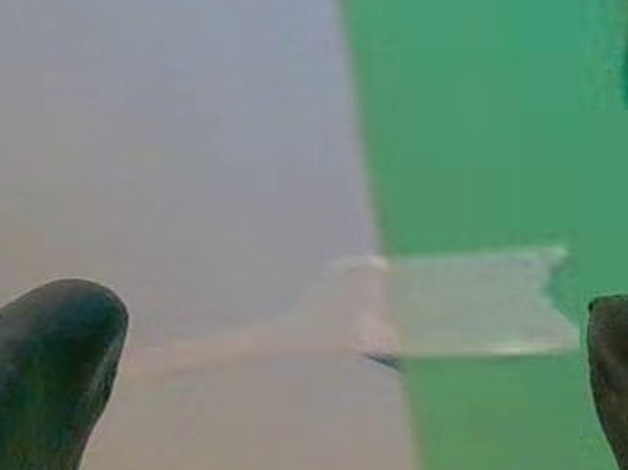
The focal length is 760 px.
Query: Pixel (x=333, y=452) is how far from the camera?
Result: roughly 13.8 inches
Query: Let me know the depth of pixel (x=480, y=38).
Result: roughly 9.9 inches
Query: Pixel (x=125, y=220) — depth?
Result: roughly 12.9 inches
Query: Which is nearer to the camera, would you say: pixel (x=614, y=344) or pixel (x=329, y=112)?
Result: pixel (x=614, y=344)
